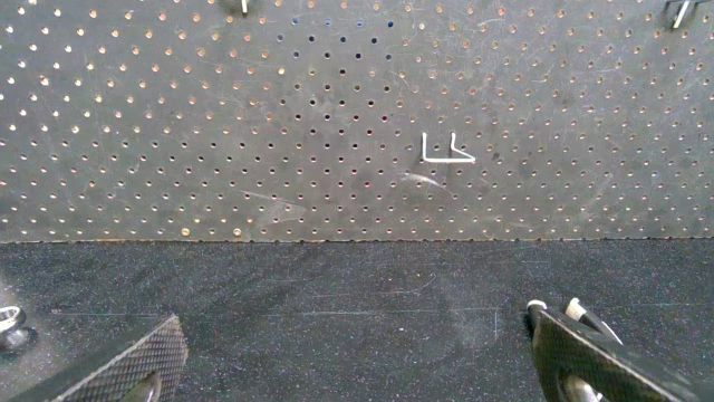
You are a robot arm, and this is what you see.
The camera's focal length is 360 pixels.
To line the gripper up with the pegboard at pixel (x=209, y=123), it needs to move 5.6 inches to the left.
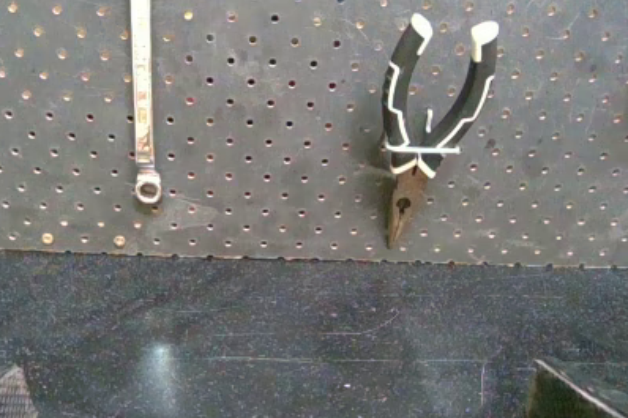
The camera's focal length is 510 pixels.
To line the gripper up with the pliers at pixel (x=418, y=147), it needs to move 3.1 inches to the right.
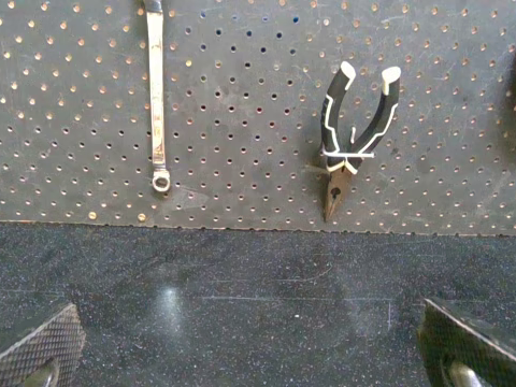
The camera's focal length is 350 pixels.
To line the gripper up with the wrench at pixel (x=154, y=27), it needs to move 3.5 inches to the left.
